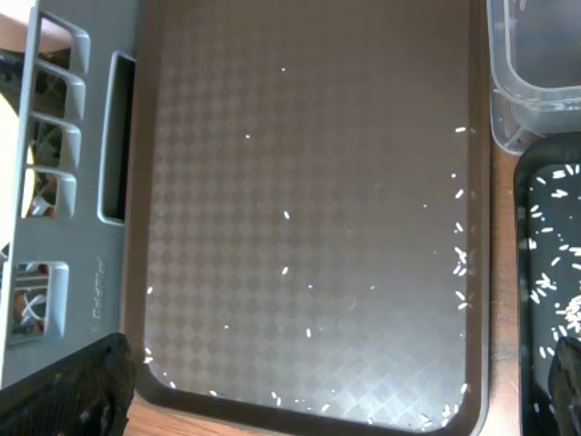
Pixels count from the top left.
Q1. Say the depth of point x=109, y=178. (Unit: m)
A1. 0.390 m

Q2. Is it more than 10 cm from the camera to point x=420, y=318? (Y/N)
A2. Y

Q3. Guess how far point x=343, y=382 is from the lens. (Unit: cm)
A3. 30.6 cm

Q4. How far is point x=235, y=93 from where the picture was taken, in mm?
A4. 366 mm

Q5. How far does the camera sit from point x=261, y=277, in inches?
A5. 13.5 in

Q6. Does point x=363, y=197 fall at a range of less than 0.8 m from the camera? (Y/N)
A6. Y

